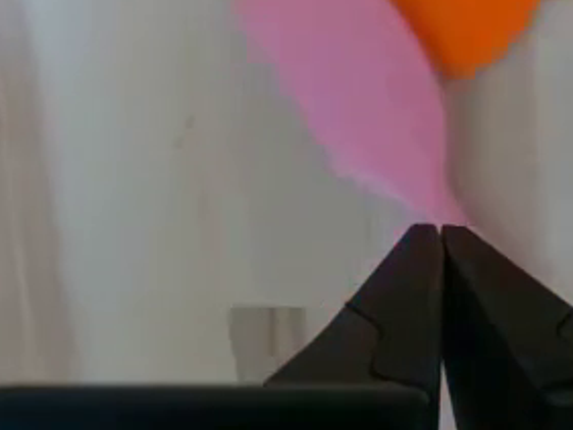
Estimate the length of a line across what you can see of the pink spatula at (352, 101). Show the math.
True size ≈ 3.6 cm
Edges: (310, 131), (425, 51)
Size in pixels = √((425 − 310)² + (131 − 51)²) = 140 px
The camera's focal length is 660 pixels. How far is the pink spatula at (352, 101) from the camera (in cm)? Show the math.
Depth = focal length × true size ÷ size in pixels = 660 × 3.6 ÷ 140 = 17.0 cm
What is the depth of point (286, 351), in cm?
18.5
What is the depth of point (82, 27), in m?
0.178
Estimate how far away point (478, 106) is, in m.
0.160
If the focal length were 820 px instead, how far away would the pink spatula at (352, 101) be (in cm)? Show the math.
Depth = focal length × true size ÷ size in pixels = 820 × 3.6 ÷ 140 = 21.1 cm
